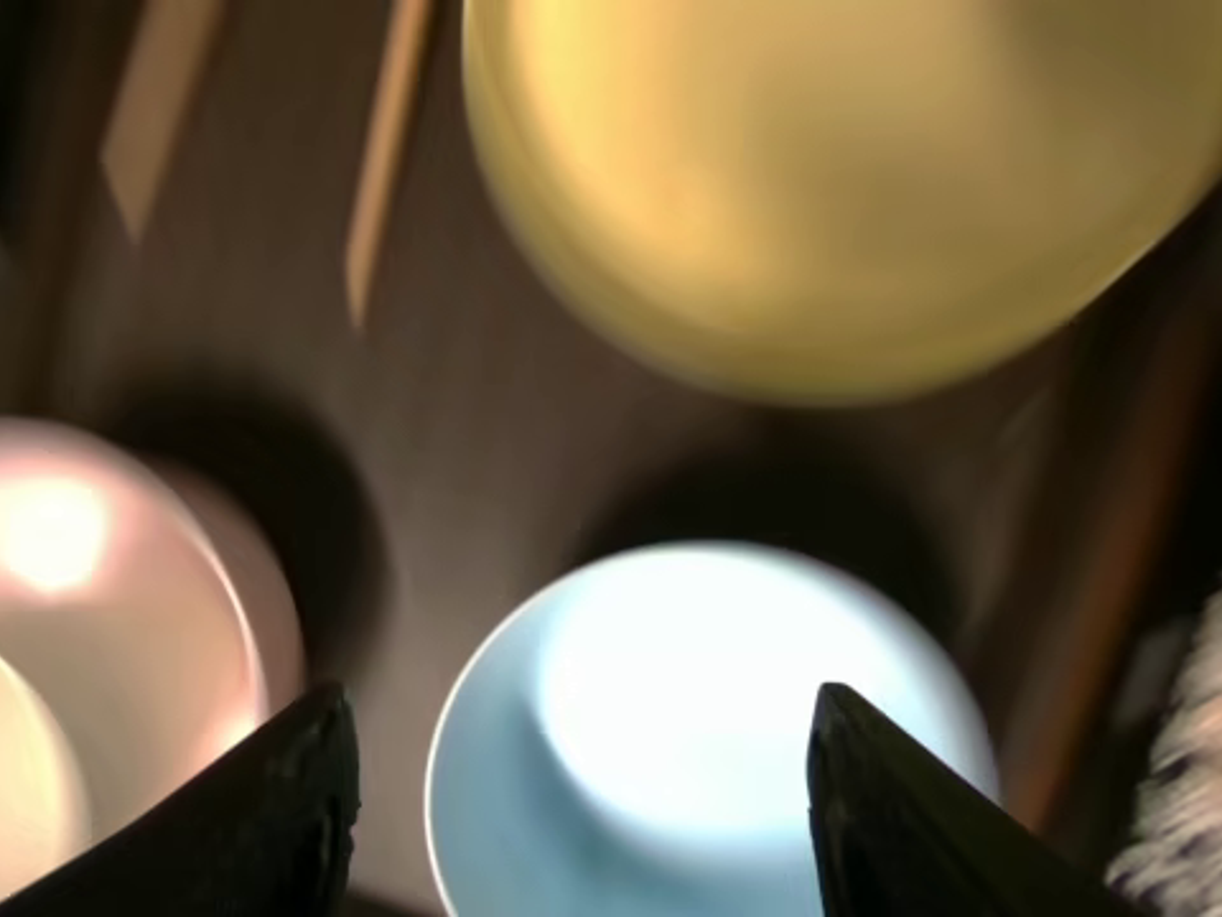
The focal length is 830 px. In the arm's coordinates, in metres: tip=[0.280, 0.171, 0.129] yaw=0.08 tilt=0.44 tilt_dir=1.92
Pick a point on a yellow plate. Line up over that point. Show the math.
Yellow plate: pixel (826, 189)
Spot straight below the gripper: (631, 589)
Gap right in the image ≈ 0.050 m
Gap up in the image ≈ 0.104 m
Image right, in the arm's axes = (cos(yaw), sin(yaw)) = (cos(0.08), sin(0.08)) = (0.997, 0.080)
Image up, in the arm's axes = (-sin(yaw), cos(yaw)) = (-0.080, 0.997)
Move = gap right × image right + gap up × image up = 0.050 × (0.997, 0.080) + 0.104 × (-0.080, 0.997) = (0.042, 0.108) m
Target = tip + move = (0.280, 0.171) + (0.042, 0.108) = (0.322, 0.279) m
Distance to move = √(0.042² + 0.108²) = 0.116 m
Lined up before moving (within 0.02 m)? 0.116 ≥ 0.02, so no
